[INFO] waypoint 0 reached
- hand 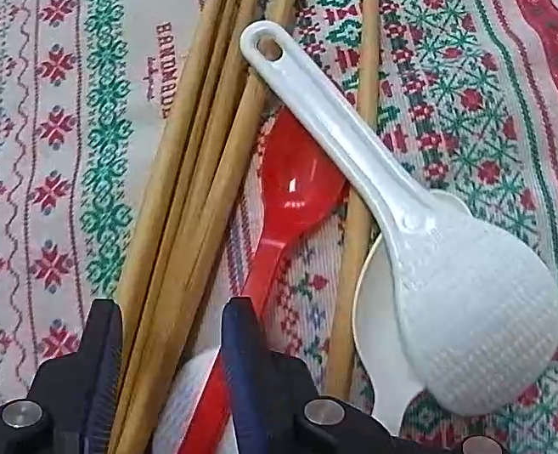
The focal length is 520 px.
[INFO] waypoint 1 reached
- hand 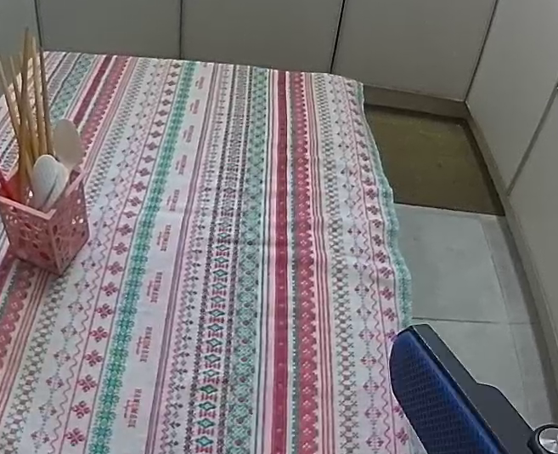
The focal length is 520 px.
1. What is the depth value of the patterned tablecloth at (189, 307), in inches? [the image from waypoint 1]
21.7
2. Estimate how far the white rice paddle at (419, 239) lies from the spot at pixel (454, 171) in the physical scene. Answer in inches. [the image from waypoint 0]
1.1
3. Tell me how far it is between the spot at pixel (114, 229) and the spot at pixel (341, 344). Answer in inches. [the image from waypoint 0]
3.3
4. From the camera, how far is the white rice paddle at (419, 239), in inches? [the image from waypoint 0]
5.5
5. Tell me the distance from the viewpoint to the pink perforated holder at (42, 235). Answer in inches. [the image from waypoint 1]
19.6
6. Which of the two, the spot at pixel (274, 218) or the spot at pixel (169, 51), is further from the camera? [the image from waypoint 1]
spot at pixel (169, 51)
